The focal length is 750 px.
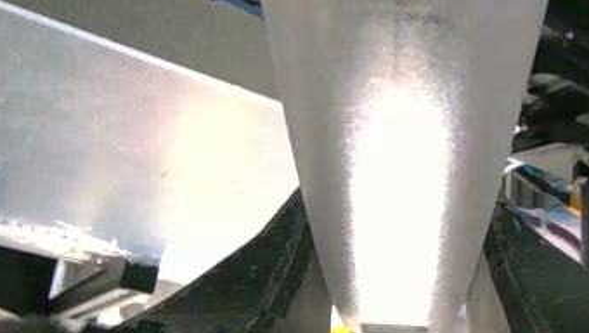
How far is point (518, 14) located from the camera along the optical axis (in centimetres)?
5.9

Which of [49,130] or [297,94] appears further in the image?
[49,130]

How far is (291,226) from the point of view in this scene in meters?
0.114

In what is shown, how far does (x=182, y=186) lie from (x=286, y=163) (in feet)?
0.283

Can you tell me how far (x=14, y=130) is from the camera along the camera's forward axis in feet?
1.369

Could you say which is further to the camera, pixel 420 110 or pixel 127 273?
pixel 127 273

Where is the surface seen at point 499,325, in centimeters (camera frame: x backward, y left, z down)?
(-8.0, -2.2, 1.7)

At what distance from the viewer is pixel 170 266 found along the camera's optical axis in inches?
26.26

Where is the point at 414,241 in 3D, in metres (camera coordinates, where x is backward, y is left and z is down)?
(-0.095, -0.016, 0.010)

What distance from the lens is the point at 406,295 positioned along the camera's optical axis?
0.366 ft

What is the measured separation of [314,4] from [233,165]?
1.176 ft

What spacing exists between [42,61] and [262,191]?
0.158 meters

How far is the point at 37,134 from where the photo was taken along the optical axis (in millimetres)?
416

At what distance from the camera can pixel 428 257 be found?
99 millimetres

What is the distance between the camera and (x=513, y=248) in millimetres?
99

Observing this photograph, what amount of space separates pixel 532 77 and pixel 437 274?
181 millimetres

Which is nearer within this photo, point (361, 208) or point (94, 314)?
point (361, 208)

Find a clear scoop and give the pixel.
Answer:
(399, 80)
